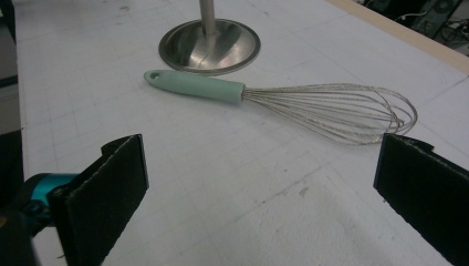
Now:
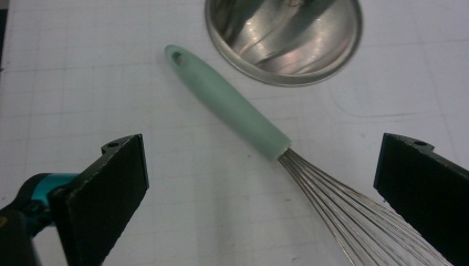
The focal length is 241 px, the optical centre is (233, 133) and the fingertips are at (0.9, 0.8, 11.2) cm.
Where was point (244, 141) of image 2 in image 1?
[217, 105]
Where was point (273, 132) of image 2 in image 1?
[231, 83]
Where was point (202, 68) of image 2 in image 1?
[173, 73]
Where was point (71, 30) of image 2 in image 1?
[71, 92]
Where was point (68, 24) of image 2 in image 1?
[68, 90]
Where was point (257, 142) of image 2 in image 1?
[223, 95]
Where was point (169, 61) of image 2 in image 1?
[149, 81]
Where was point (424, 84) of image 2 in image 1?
[306, 48]
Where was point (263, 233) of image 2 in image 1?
[258, 146]
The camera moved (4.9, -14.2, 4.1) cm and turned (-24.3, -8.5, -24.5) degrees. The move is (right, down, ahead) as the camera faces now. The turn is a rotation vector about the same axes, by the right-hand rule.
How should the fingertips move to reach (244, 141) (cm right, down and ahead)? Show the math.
In image 1: (217, 105)
Lens distortion: small
With the camera's turn undone = (217, 105) rotated by (24.3, 8.5, 24.5) degrees = (292, -5)
Shift in y = -5 - 141 = -146 px
Pixels from centre = -5 - 133 = -138 px
Depth = (focal length * move down - pixels from centre * move ahead) / shift = (241 * (-14.2) - (-138) * 4.1) / (-146) = (-3422.2 - (-565.8)) / (-146) = -2856.4 / (-146) = 19.6 cm
Right of the camera = (x - centre x) * depth / focal length = (244 - 233) * 19.6 / 241 = 0.9 cm
Down from the camera = (y - centre y) * depth / focal length = (141 - 133) * 19.6 / 241 = 0.7 cm
From the fingertips = (right, down, depth) - fingertips = (0.9, 0.7, 19.6) - (0.9, 0.8, 11.2) = (0.0, -0.1, 8.4) cm
Between the fingers? no
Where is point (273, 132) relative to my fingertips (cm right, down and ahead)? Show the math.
In image 1: (231, 83)
Lens distortion: small
With the camera's turn undone = (231, 83) rotated by (24.3, 8.5, 24.5) degrees = (321, -27)
Shift in y = -27 - 132 = -159 px
Pixels from centre = -27 - 133 = -160 px
Depth = (focal length * move down - pixels from centre * move ahead) / shift = (241 * (-14.2) - (-160) * 4.1) / (-159) = (-3422.2 - (-656)) / (-159) = -2766.2 / (-159) = 17.4 cm
Right of the camera = (x - centre x) * depth / focal length = (273 - 233) * 17.4 / 241 = 2.9 cm
Down from the camera = (y - centre y) * depth / focal length = (132 - 133) * 17.4 / 241 = -0.1 cm
From the fingertips = (right, down, depth) - fingertips = (2.9, -0.1, 17.4) - (0.9, 0.8, 11.2) = (2.0, -0.9, 6.2) cm
Between the fingers? no
